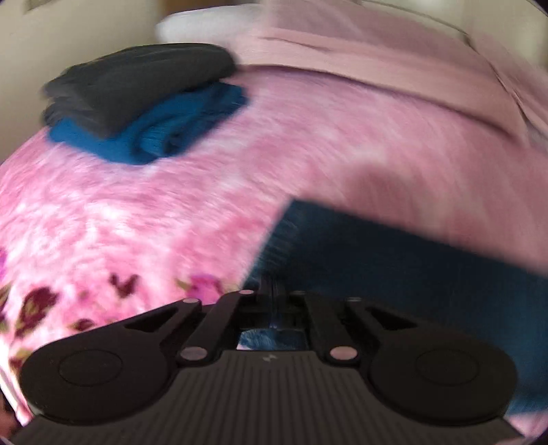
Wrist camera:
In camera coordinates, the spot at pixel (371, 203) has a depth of 23 cm.
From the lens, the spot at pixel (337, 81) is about 45 cm away.
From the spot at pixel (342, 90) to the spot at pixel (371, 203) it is 30 cm.
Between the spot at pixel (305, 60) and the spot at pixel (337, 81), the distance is 8 cm.
